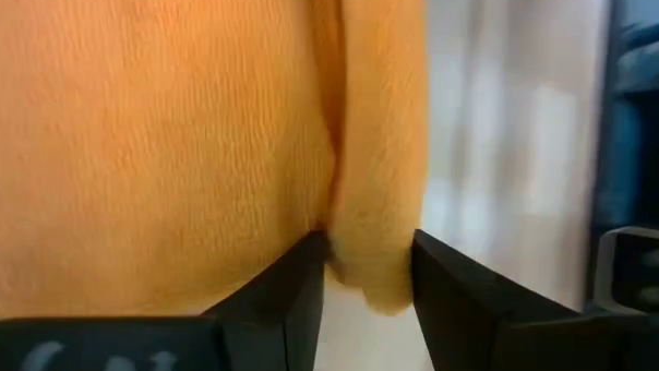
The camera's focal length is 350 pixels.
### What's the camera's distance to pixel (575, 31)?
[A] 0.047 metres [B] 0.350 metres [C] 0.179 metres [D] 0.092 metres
C

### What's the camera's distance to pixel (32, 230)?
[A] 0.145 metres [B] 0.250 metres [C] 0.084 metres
C

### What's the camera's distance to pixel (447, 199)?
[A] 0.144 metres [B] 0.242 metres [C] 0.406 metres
A

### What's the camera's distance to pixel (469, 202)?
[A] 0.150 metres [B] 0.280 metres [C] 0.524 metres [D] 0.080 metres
A

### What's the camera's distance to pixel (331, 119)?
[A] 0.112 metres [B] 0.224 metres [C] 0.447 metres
A

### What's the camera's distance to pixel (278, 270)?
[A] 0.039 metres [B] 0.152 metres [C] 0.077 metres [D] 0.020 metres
C

